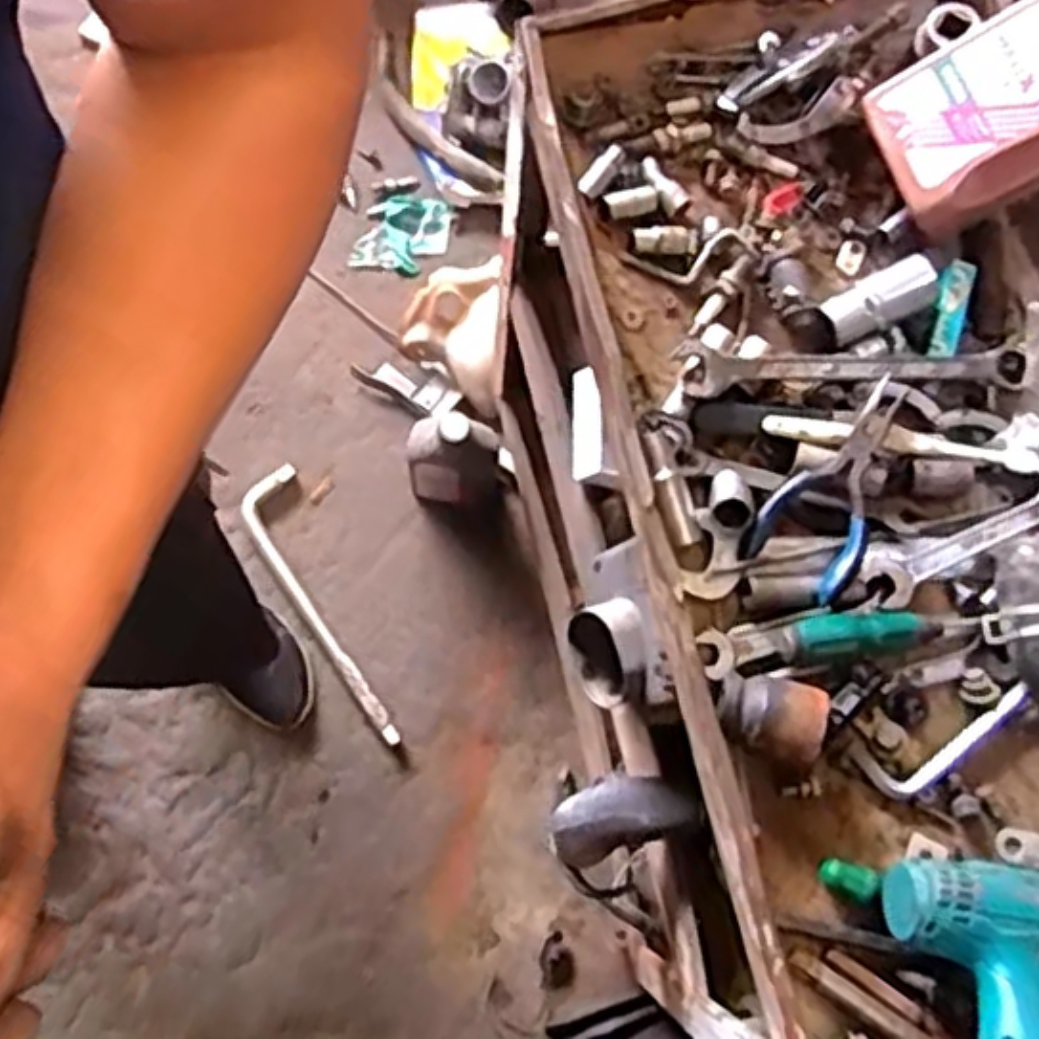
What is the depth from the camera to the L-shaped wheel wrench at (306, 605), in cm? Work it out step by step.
Opposite edges: (282, 464), (402, 769)
True span across the line of sight: about 42.5 cm
Span in pixels = sqrt((402 - 282)^2 + (769 - 464)^2) = 328 px
Focal length: about 1090 px
Distance = focal length * true span / span in pixels = 1090 * 42.5 / 328 = 141.2 cm
